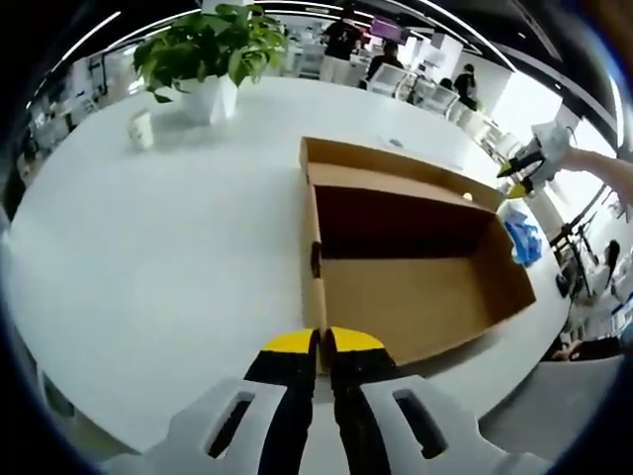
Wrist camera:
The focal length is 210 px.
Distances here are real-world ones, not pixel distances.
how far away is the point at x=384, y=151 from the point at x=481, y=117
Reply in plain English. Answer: The distance is about 431.4 cm.
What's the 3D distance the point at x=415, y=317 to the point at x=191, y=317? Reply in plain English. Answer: Looks like 25.1 cm.
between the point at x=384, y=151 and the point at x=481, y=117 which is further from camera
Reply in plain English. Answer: My answer is the point at x=481, y=117.
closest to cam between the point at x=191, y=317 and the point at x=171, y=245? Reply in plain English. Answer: The point at x=191, y=317 is closer.
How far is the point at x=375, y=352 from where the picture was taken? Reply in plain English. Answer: I'd estimate 8.1 cm.
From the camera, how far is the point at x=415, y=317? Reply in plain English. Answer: It's about 21.9 cm away.
